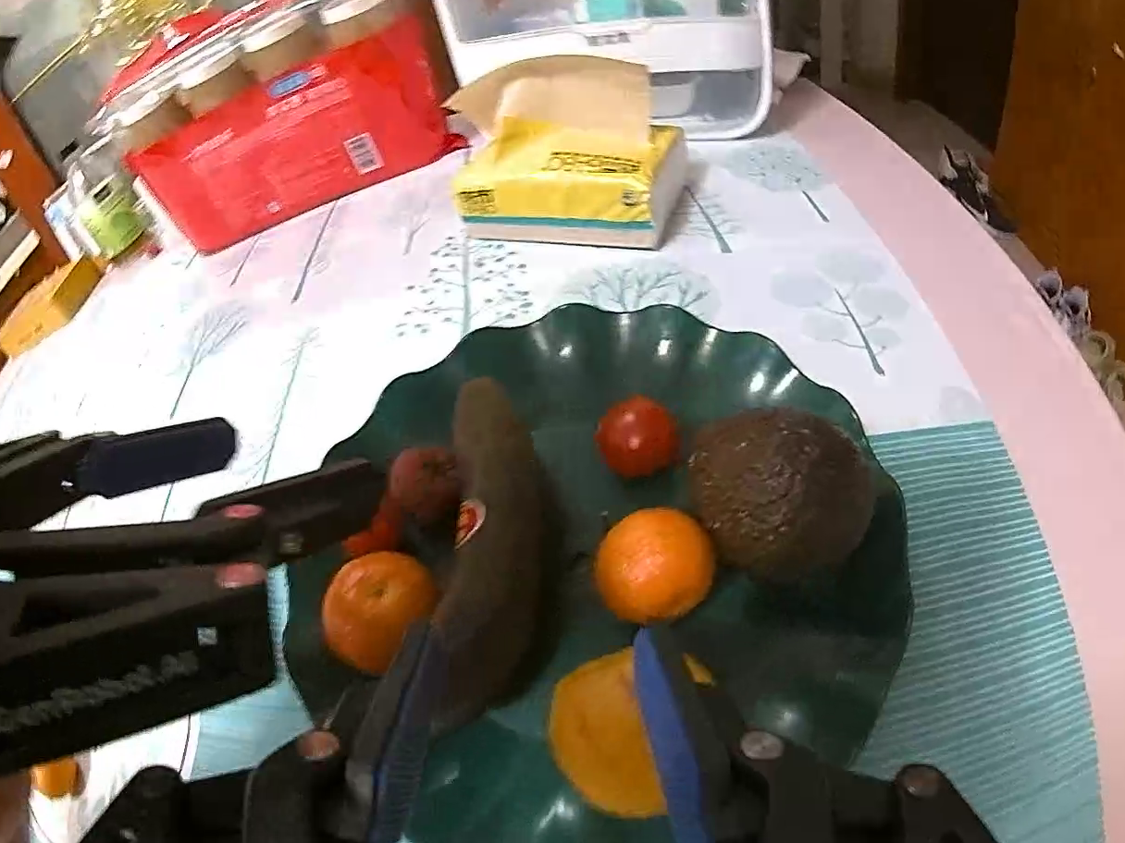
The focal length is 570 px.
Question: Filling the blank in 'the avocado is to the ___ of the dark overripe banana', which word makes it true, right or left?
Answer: right

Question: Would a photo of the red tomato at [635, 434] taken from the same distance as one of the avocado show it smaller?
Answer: yes

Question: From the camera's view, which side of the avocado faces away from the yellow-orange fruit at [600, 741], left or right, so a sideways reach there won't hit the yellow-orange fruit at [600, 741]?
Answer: right

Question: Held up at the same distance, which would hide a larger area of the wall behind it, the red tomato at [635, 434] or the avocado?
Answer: the avocado

